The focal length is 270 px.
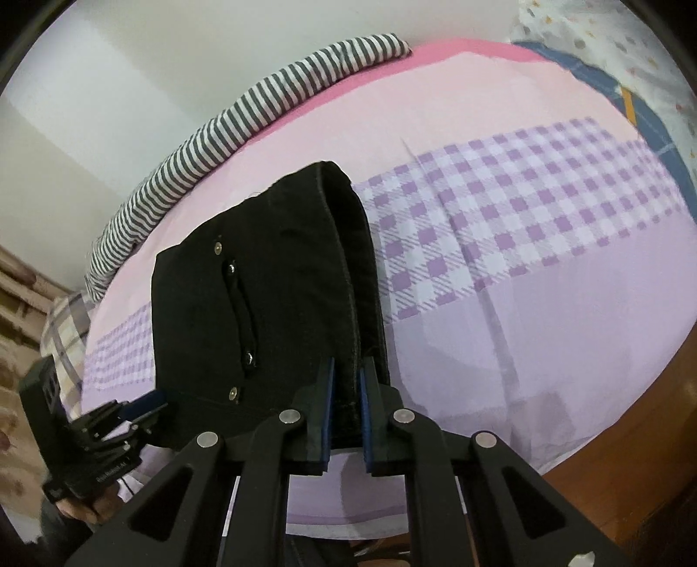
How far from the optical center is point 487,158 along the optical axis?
0.582 ft

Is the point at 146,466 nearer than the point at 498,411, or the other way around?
the point at 498,411

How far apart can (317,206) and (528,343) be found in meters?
0.137

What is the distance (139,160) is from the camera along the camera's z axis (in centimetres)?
47.9

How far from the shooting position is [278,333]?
0.148 m

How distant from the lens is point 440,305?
0.488ft

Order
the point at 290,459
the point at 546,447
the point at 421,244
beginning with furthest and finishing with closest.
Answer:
the point at 421,244
the point at 546,447
the point at 290,459

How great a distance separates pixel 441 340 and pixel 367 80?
1.421ft

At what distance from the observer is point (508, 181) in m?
0.160

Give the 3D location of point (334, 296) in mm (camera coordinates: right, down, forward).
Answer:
(-6, 0, 131)

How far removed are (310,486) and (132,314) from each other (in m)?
0.431

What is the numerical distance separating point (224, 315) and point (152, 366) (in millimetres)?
194

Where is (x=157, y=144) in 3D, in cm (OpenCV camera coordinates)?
(-47.3, -38.1, 46.7)

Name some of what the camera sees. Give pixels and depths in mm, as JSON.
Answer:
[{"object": "pants", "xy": [279, 297], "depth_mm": 150}]

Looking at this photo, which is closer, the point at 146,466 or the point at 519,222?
the point at 519,222

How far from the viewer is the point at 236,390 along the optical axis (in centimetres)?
15.9

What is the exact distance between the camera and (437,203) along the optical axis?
0.180m

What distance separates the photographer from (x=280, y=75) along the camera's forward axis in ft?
1.177
